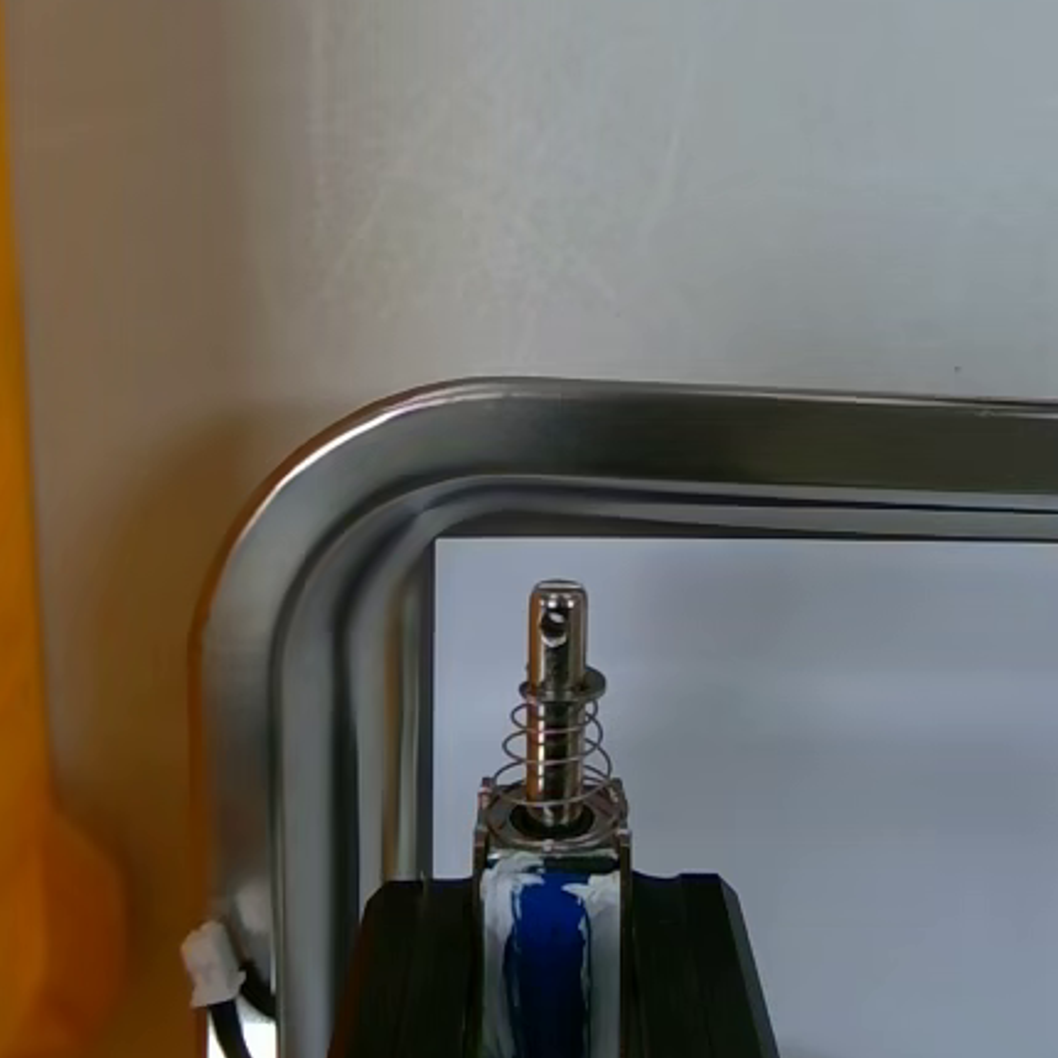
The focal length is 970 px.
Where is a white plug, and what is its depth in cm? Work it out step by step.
Position in the image: (222, 982)
Edge pixels: (205, 924), (219, 1001)
Size in pixels = sqrt((219 - 205)^2 + (1001 - 924)^2) = 78 px
Physical size: about 1.1 cm
Distance = focal length * physical size / size in pixels = 970 * 1.1 / 78 = 13.7 cm
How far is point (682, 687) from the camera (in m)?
0.15
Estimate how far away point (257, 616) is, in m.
0.13
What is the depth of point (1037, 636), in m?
0.16
